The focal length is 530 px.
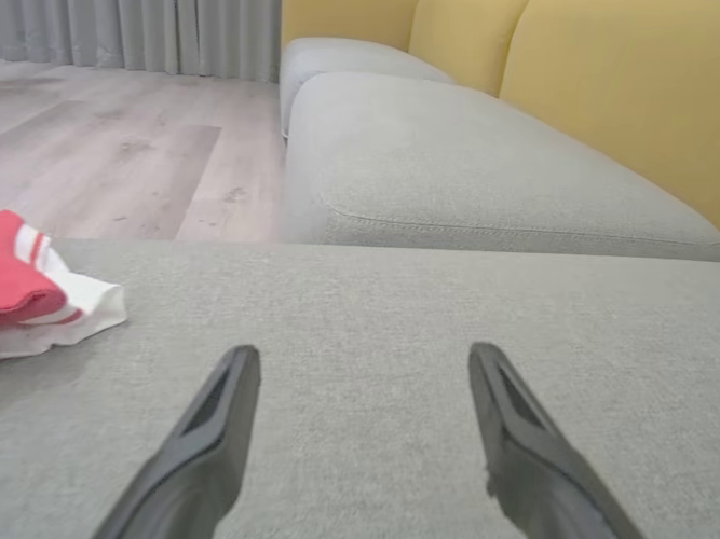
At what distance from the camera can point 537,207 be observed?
0.629 metres

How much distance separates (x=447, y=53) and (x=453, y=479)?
6.912 feet

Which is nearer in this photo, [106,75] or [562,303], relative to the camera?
[562,303]

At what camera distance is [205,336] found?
0.259 m

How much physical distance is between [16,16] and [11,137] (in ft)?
6.262

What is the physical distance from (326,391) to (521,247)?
0.437 m

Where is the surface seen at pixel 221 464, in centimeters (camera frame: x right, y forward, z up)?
(-2.1, 7.7, -2.9)

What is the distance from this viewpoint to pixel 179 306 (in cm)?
28.4

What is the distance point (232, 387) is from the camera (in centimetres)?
8.9

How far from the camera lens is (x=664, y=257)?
2.078 feet

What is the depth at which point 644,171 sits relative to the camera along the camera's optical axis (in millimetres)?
935

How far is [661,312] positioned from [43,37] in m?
3.887

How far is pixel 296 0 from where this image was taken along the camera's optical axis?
265.3 centimetres

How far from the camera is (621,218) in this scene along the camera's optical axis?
0.638 m

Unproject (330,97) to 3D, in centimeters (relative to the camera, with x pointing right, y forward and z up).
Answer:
(-5.9, 111.5, 35.1)

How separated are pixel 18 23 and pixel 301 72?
8.327ft

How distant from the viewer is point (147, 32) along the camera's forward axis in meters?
3.353

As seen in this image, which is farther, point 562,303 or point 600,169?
point 600,169

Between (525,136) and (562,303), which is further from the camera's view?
(525,136)

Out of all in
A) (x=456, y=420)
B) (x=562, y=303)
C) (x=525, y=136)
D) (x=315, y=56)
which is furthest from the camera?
(x=315, y=56)

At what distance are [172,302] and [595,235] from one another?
0.500 m

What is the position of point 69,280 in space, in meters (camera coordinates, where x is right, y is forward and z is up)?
(-0.151, 0.272, -0.006)

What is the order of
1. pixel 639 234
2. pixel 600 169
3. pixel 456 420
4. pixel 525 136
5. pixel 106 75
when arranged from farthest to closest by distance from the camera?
pixel 106 75, pixel 525 136, pixel 600 169, pixel 639 234, pixel 456 420
